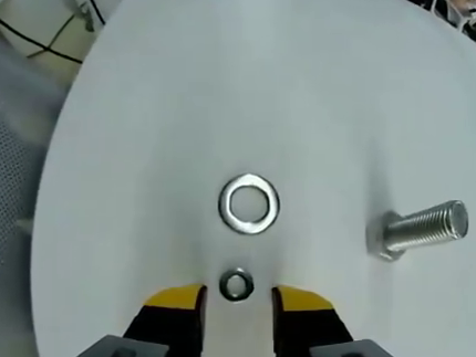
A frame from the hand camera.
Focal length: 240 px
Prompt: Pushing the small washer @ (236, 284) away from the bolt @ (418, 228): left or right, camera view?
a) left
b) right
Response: a

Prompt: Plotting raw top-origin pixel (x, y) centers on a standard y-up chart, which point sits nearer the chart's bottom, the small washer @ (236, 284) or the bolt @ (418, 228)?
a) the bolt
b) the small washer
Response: a

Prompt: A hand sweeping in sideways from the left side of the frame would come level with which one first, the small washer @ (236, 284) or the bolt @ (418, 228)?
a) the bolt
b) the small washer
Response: b

